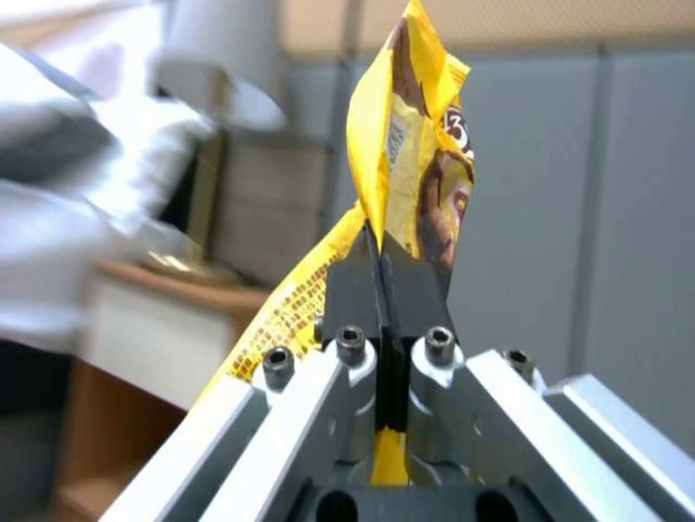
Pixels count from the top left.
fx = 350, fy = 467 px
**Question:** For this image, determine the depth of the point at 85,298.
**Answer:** 73.4 cm.

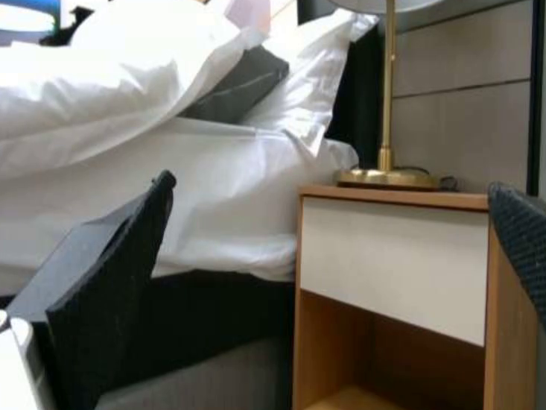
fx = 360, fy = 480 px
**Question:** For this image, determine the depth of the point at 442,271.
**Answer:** 53.0 cm.

